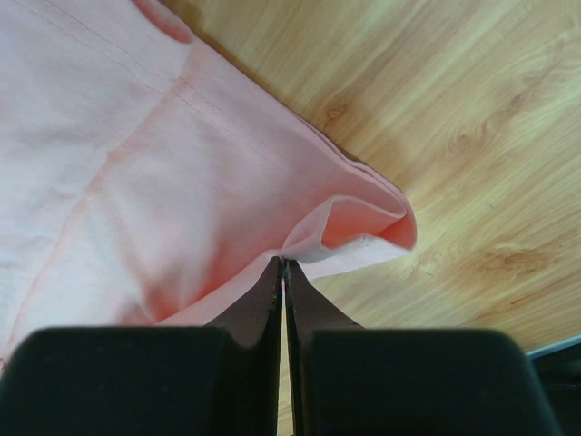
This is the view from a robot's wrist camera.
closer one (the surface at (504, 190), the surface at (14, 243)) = the surface at (504, 190)
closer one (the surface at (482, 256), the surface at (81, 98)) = the surface at (81, 98)
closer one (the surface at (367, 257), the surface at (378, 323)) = the surface at (367, 257)
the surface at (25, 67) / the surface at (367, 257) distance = 6 in
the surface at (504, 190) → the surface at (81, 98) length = 8 in
